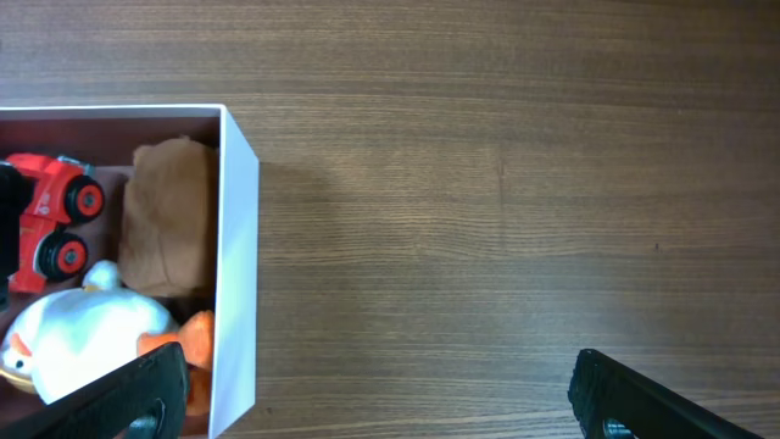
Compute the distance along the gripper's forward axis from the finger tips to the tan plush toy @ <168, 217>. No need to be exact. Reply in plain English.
About 14 centimeters, forward only.
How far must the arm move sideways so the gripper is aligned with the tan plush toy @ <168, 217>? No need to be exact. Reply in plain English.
For the tan plush toy @ <168, 217>: 13 centimeters left.
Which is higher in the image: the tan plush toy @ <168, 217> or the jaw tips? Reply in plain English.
In the image, the tan plush toy @ <168, 217> appears higher than the jaw tips.
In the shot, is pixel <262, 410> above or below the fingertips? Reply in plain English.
In the shot, pixel <262, 410> is below the fingertips.
